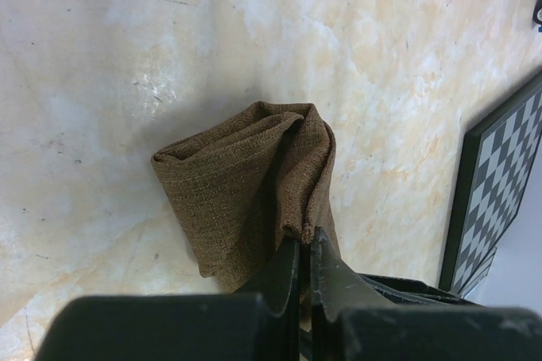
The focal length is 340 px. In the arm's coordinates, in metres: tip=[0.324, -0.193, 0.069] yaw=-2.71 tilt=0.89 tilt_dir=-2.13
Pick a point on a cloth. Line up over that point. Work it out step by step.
Cloth: pixel (244, 174)
Spot straight below the gripper: (277, 219)
Gap right in the picture ≈ -0.013 m
Gap up in the picture ≈ 0.025 m
Picture right, in the arm's axes = (cos(yaw), sin(yaw)) = (cos(-2.71), sin(-2.71)) = (-0.908, -0.418)
Picture up, in the arm's axes = (-sin(yaw), cos(yaw)) = (0.418, -0.908)
Move = gap right × picture right + gap up × picture up = -0.013 × (-0.908, -0.418) + 0.025 × (0.418, -0.908) = (0.022, -0.017) m
Goal = tip + move = (0.324, -0.193) + (0.022, -0.017) = (0.346, -0.210) m
Length of the move = √(0.022² + (-0.017)²) = 0.028 m
Lined up to begin with (within 0.02 m)? 0.028 ≥ 0.02, so no
